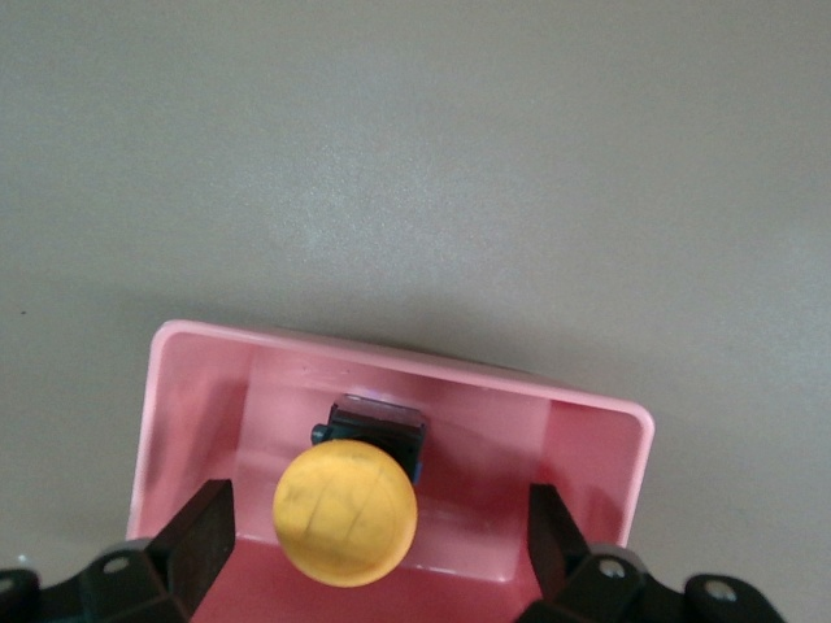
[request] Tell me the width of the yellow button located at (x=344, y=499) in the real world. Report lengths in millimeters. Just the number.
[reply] 38
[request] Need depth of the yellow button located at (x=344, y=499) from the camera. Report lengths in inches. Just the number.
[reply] 5.1
